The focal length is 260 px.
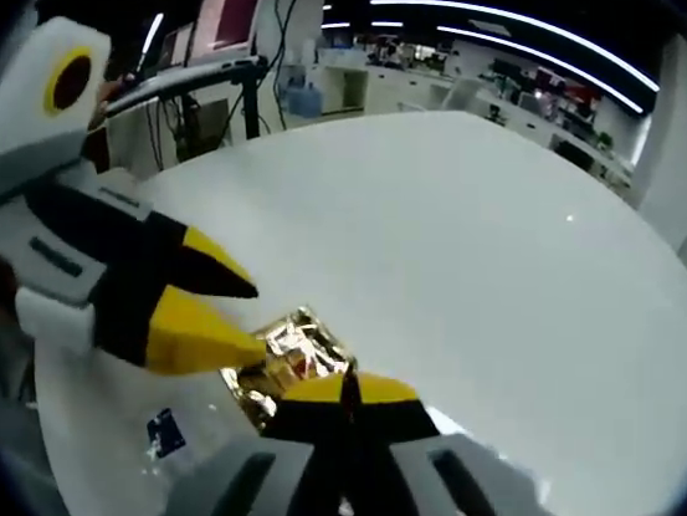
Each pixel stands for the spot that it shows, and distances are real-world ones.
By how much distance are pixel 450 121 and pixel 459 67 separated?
15.946 feet

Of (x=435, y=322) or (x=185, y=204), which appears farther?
(x=185, y=204)

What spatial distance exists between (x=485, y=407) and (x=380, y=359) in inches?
2.59

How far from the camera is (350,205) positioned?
0.236 m

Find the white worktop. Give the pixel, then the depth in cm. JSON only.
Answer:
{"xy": [480, 260], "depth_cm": 19.2}

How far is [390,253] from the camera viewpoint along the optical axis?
192 mm

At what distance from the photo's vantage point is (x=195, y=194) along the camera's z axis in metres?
0.244

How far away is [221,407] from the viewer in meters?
0.104

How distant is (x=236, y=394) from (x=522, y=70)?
525.2 centimetres

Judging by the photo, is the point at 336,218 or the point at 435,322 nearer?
the point at 435,322

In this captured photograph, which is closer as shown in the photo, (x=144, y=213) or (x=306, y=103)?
(x=144, y=213)

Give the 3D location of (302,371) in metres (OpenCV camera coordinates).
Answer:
(-0.021, 0.057, 0.122)

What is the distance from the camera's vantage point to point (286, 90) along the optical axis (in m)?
2.836

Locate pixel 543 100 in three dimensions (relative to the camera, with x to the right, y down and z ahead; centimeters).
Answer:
(316.6, -254.5, 264.5)

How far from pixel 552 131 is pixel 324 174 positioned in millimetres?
2101

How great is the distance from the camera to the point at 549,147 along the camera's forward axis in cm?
141.7

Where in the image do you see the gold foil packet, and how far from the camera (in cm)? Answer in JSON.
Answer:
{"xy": [283, 357], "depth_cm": 12.7}

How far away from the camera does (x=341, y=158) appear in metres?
0.316

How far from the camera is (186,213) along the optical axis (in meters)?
0.220
